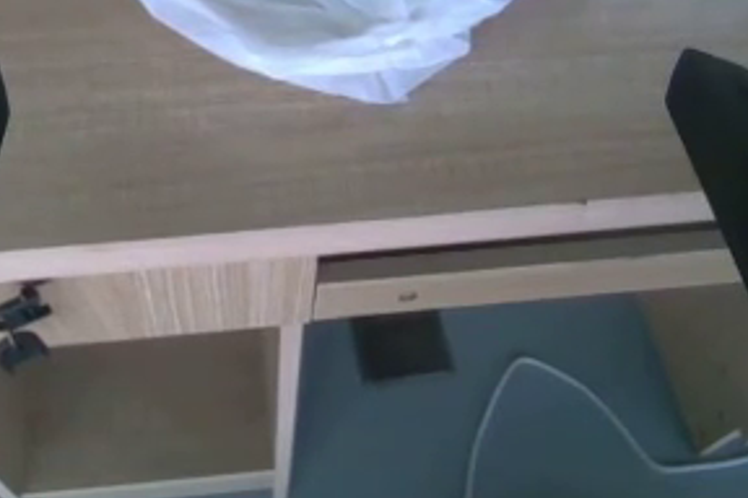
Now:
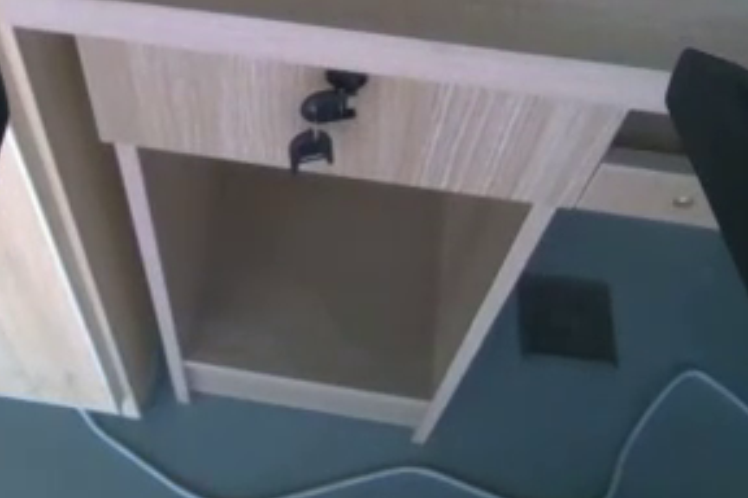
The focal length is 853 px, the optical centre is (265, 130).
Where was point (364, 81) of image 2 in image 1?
[46, 284]
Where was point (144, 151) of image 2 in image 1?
out of view
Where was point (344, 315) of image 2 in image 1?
[176, 402]
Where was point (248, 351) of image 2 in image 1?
[85, 466]
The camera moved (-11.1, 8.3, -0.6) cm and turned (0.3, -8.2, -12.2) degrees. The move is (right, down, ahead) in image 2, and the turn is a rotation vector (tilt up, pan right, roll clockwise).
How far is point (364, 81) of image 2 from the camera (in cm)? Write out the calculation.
Match in image 1: (46, 284)
Lens distortion: small
Corrected for the turn = (46, 284) rotated by (-0.3, 8.2, 12.2) degrees = (144, 249)
Shift in x = 144 - 364 = -220 px
Pixels from centre = 144 - 265 = -121 px
Depth = (focal length * move right - pixels from centre * move ahead) / shift = (853 * (-11.1) - (-121) * (-0.6)) / (-220) = (-9468.3 - 72.6) / (-220) = -9540.9 / (-220) = 43.4 cm
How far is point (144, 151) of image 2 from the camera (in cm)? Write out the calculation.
Match in image 1: out of view, so can't triangulate
Depth by eye ≈ 57.8 cm
